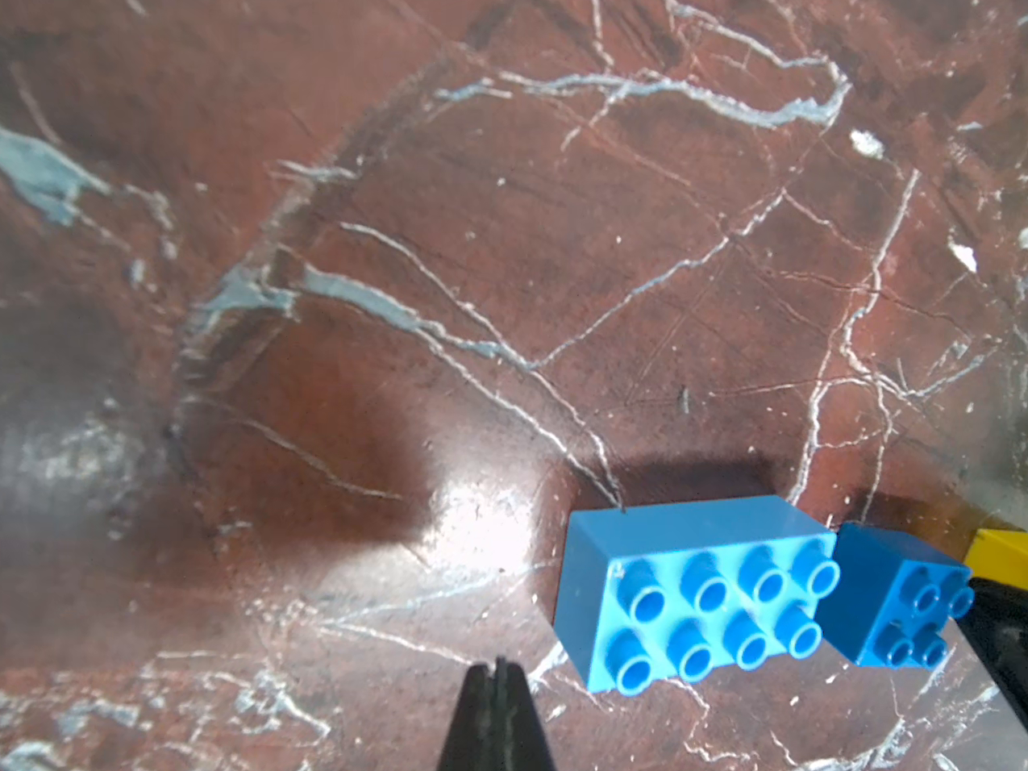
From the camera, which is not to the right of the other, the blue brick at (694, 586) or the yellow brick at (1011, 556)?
the blue brick

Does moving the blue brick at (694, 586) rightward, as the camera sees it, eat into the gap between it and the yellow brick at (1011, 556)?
yes

